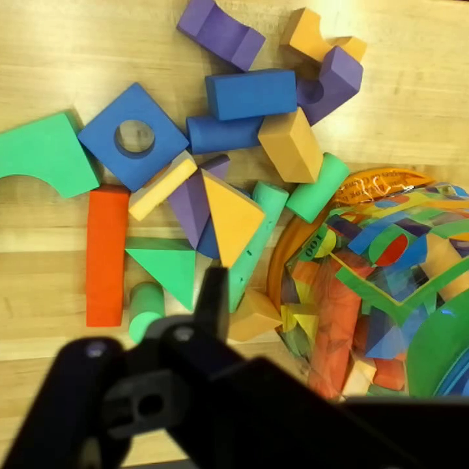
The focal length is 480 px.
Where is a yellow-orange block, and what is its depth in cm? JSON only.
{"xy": [286, 135], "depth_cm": 45.6}
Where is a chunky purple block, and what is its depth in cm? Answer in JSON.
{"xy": [324, 93], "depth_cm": 46.5}
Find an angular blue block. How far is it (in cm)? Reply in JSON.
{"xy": [133, 167], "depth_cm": 46.5}
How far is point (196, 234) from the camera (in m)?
0.500
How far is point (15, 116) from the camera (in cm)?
45.5
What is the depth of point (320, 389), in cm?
49.6
